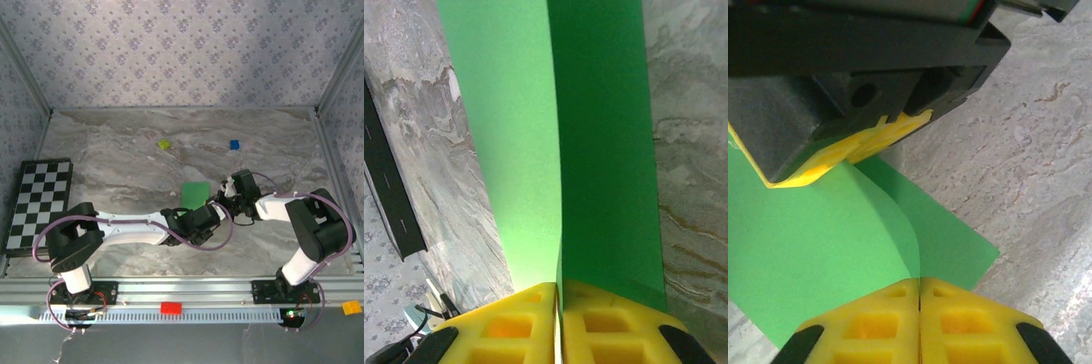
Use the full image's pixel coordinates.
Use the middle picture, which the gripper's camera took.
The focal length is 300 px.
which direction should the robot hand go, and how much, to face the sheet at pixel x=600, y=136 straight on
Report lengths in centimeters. 1.1 centimeters right and 4.9 centimeters up should do it.
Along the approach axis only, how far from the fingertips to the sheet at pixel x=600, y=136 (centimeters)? Something like 0.9 centimeters.
